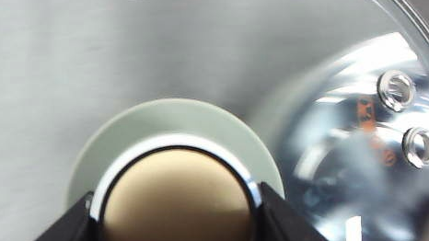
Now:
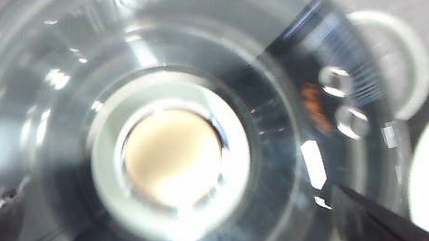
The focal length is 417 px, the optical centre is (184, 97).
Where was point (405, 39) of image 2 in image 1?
out of view
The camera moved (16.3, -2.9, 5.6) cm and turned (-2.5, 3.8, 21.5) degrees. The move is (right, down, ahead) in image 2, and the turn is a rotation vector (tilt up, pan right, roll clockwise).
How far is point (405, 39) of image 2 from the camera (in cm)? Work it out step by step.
Same point in image 1: out of view, so can't triangulate
Depth by eye ≈ 25.5 cm
